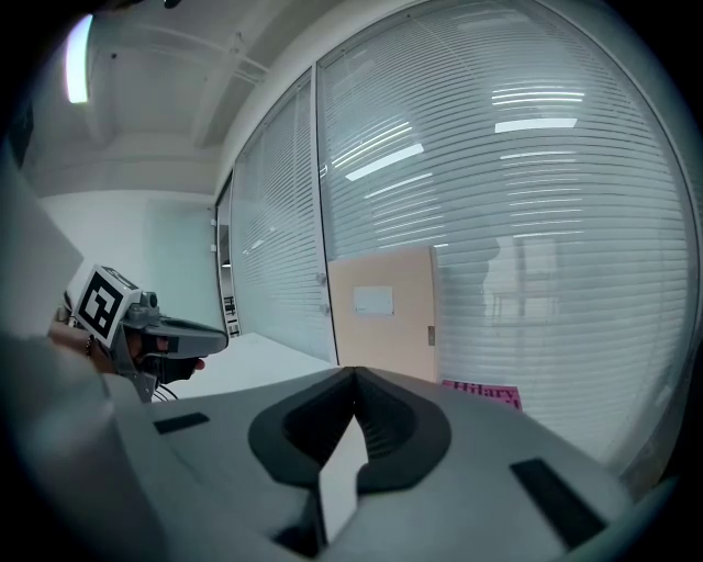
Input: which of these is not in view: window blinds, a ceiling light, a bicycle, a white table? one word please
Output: bicycle
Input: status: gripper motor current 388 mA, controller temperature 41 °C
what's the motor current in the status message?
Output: the gripper motor current is 388 mA.
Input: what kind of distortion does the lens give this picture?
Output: strong fisheye curving, dark corners
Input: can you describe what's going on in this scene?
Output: a gripper's jaws are in the foreground, facing a pale upright item with a white label and something pink beside it on a white surface. behind them are big glass panels with closed blinds reflecting the ceiling lights. off to the left, a hand is holding another device with a black and white square marker on it.
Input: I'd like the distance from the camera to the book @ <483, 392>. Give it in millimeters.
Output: roughly 243 millimeters
